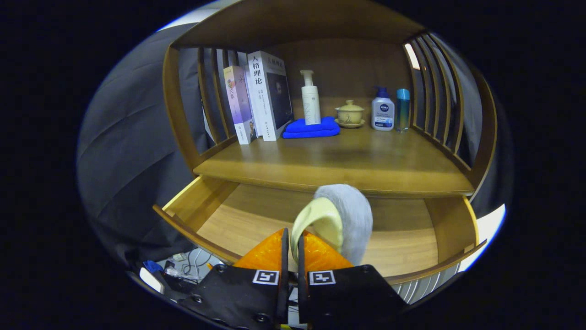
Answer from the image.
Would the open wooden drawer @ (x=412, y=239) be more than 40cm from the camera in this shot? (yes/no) no
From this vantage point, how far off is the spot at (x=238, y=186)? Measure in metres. Its depth is about 0.383m.
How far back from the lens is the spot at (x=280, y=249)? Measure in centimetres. I'd estimate 9.9cm.
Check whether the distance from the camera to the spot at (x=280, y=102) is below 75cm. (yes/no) yes
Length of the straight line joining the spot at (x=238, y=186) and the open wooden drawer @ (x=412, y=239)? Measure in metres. It's about 0.425m.
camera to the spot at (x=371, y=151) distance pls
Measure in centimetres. The depth is 24.6cm.
